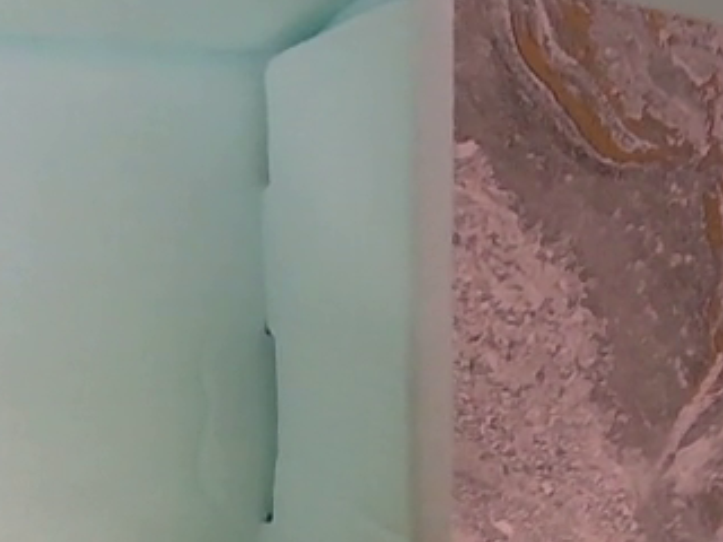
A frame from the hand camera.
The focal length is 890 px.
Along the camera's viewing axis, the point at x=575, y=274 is 13.7 centimetres out.
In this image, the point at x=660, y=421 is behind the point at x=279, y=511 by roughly 2.9 centimetres.
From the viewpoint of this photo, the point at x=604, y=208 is 13.8 centimetres away.
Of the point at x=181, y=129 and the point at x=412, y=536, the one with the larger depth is the point at x=181, y=129.
